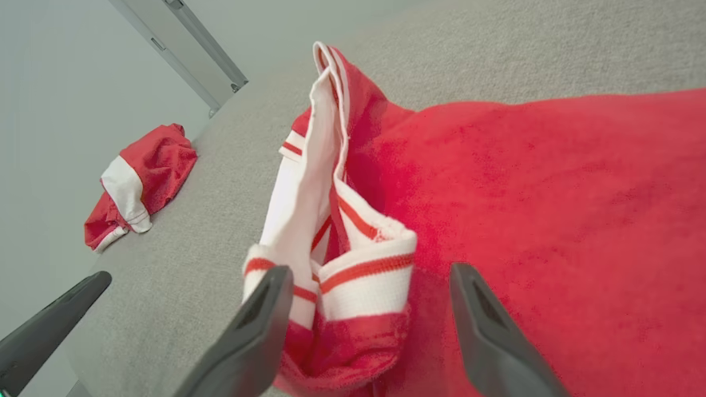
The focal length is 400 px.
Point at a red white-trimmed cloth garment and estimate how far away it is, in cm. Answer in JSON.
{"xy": [144, 175], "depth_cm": 44.0}
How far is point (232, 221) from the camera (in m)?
0.326
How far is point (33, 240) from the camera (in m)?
0.832
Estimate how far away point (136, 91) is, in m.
0.989
